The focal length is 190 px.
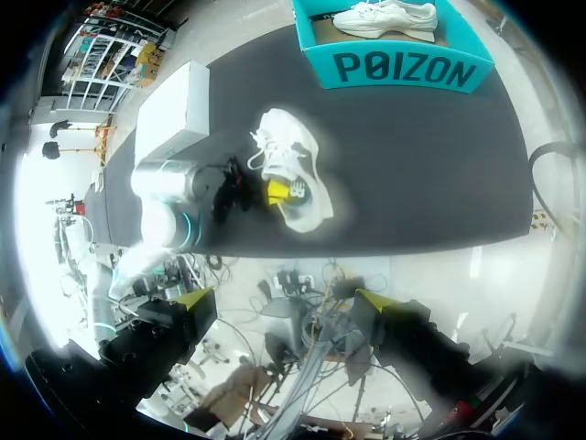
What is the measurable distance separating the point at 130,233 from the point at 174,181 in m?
0.92

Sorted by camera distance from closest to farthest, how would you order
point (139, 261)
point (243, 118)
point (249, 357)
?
point (139, 261) → point (243, 118) → point (249, 357)

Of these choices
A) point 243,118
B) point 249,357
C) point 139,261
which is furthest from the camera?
point 249,357

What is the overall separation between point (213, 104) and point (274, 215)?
1.366 feet

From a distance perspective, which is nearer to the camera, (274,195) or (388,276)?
(274,195)

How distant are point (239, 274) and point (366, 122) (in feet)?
4.82

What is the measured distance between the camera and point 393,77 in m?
0.28

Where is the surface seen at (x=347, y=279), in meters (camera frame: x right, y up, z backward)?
(0.360, -0.338, -1.083)

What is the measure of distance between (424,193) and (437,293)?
3.552ft

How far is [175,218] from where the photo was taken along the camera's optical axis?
1.148 ft

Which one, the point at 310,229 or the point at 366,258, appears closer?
the point at 310,229

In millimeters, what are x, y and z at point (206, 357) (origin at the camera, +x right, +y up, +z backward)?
(-1132, -1900, -2053)

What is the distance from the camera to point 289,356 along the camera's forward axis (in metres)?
1.05

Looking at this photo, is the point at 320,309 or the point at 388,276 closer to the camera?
the point at 388,276

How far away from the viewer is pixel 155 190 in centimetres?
34.7

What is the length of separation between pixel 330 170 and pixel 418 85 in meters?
0.32

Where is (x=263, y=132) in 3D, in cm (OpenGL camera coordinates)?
(-5.1, 19.0, -37.6)

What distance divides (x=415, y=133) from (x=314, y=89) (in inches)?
10.12

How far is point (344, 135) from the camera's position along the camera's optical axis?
0.38m

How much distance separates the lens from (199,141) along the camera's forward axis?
1.799 ft

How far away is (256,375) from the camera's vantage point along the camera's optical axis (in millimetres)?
1543

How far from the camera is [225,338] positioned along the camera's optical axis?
181.6cm

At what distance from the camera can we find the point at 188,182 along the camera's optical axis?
0.34 metres
